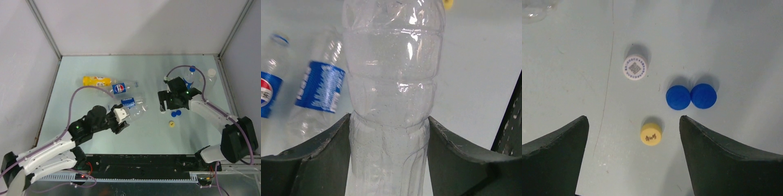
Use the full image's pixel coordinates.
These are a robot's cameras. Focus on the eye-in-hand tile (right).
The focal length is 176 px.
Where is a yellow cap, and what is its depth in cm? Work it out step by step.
Location: (651, 134)
Edges: (651, 123), (651, 146)
Span in pixels = 146 - 123 = 23 px
Real span: about 3.2 cm
Distance from the camera = focal length * real span / span in pixels = 176 * 3.2 / 23 = 24.5 cm
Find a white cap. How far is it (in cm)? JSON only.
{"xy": [635, 67], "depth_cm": 20.8}
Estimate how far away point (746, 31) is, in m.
0.192
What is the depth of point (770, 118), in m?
0.224
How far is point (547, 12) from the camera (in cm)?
20.5
